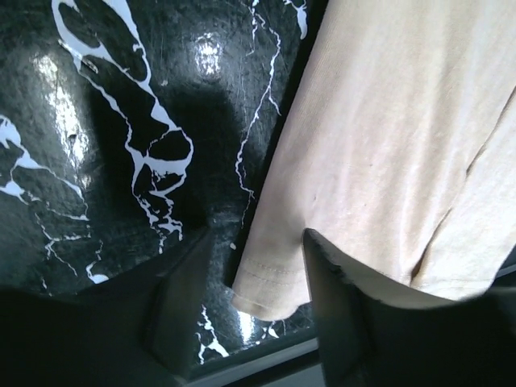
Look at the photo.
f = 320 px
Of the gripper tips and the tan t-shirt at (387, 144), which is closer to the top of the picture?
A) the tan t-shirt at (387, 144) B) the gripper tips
A)
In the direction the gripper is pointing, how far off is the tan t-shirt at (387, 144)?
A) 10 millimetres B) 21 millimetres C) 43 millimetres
C)
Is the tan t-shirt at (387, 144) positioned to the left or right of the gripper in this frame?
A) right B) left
A)
